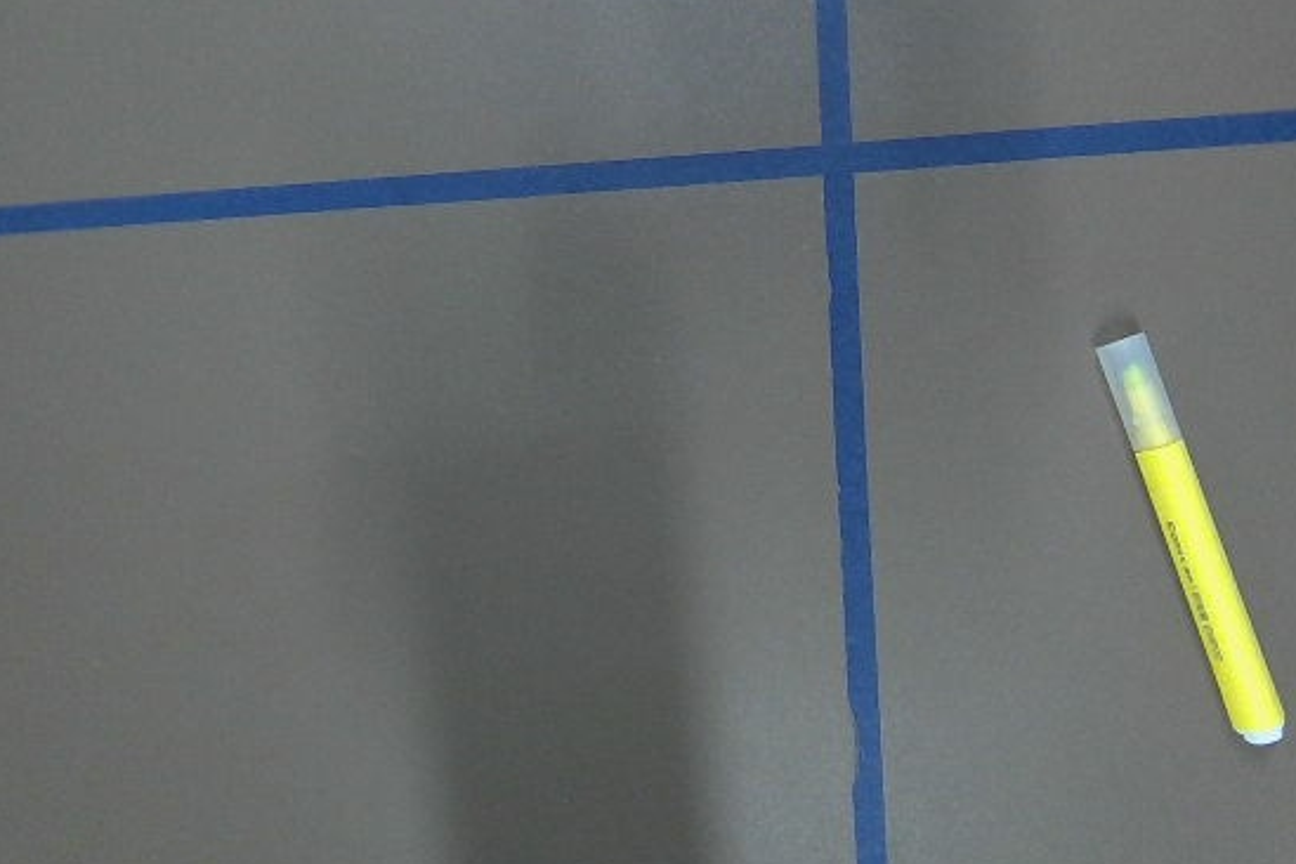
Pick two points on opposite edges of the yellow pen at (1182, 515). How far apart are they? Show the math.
True size ~ 13.4 cm
Endpoints: (1118, 340), (1267, 743)
Size in the image = sqrt((1267 - 1118)**2 + (743 - 340)**2) = 430 px
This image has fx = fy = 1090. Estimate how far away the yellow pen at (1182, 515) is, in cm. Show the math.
Depth = focal length * true size / size in the image = 1090 * 13.4 / 430 = 34.0 cm
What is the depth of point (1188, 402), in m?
0.35
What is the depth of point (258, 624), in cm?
37.7
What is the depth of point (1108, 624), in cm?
35.4
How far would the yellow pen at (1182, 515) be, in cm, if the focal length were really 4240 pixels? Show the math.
Depth = focal length * true size / size in the image = 4240 * 13.4 / 430 = 132.1 cm
